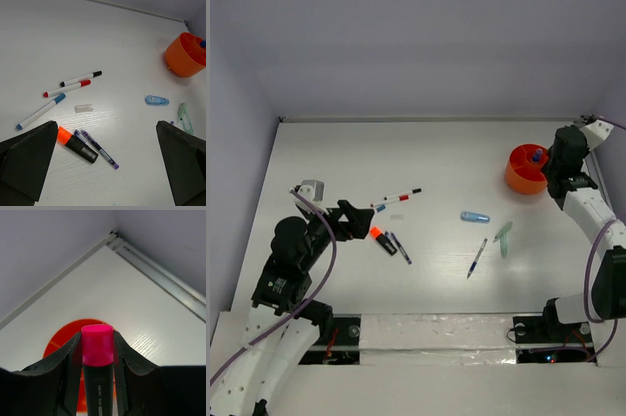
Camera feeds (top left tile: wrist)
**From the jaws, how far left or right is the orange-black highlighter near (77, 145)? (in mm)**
left 68 millimetres

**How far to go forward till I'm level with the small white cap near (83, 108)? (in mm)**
about 167 millimetres

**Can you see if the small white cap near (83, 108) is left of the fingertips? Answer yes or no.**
yes

